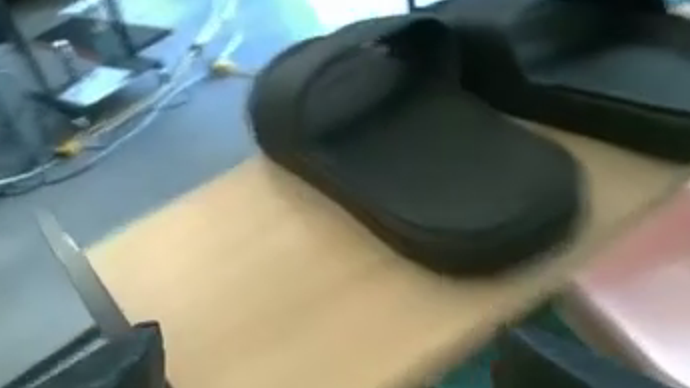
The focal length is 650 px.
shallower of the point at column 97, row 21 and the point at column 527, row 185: point at column 527, row 185
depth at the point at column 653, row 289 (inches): 17
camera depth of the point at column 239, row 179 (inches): 16
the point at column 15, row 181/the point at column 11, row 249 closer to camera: point at column 11, row 249
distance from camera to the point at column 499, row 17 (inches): 14
